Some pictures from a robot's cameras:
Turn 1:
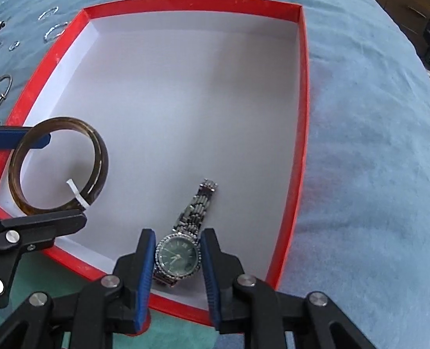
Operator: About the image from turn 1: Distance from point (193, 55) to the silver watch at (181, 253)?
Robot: Somewhere around 15.5 cm.
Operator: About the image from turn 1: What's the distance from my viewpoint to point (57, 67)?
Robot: It's about 16.6 cm away.
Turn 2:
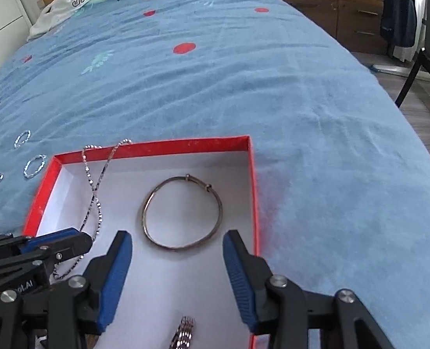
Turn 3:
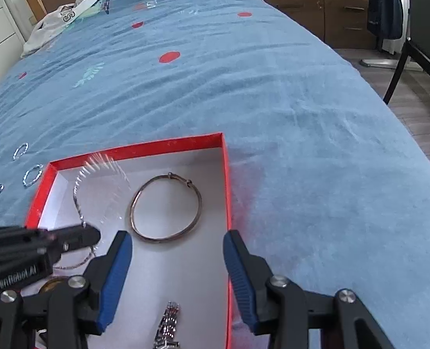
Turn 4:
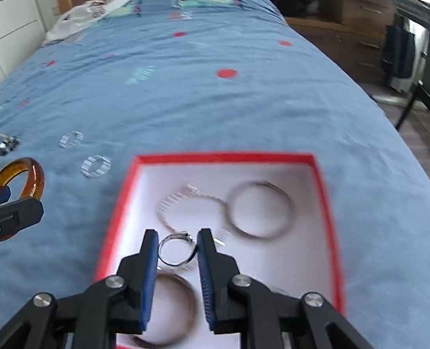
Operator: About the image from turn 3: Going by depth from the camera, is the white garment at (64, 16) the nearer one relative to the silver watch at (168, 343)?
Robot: No
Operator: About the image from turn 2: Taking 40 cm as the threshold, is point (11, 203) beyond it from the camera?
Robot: No
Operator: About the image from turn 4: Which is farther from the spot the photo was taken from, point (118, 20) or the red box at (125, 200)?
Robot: Point (118, 20), by depth.
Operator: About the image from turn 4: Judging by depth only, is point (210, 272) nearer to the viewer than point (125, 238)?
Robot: Yes
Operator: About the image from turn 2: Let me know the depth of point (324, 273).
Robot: I'd estimate 15.1 cm.
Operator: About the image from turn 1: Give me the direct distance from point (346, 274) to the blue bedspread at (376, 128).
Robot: Just about 10.7 cm.
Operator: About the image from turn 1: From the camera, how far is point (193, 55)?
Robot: 18.2 cm from the camera.
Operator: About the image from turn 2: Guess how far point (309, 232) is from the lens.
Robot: The depth is 17.1 cm.
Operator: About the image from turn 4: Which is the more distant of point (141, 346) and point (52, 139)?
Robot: Point (52, 139), it's more distant.
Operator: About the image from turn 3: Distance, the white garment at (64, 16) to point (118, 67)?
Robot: 109.1 cm
